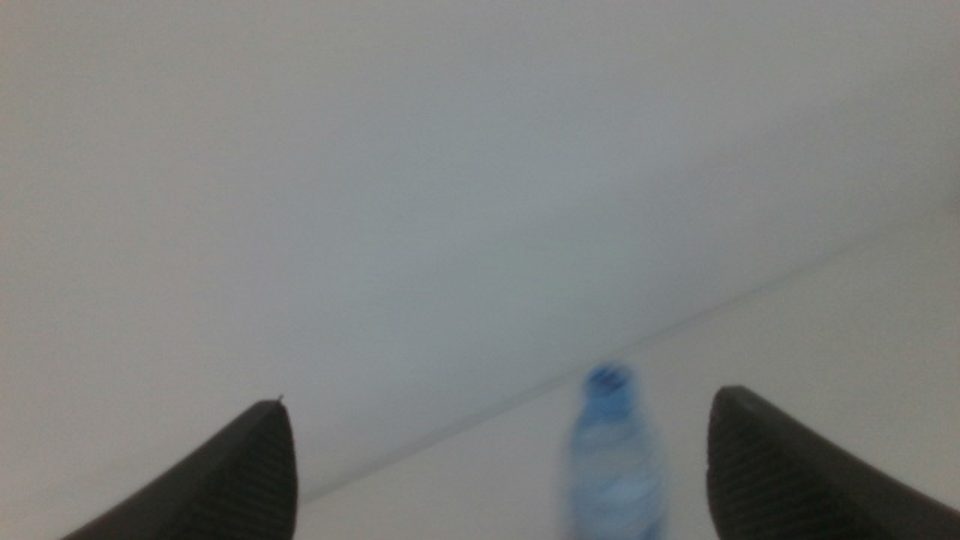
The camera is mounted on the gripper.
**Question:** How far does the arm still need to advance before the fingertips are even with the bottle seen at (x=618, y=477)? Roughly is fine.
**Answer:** Approx. 25 cm

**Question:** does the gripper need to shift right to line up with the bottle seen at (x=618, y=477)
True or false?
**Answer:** True

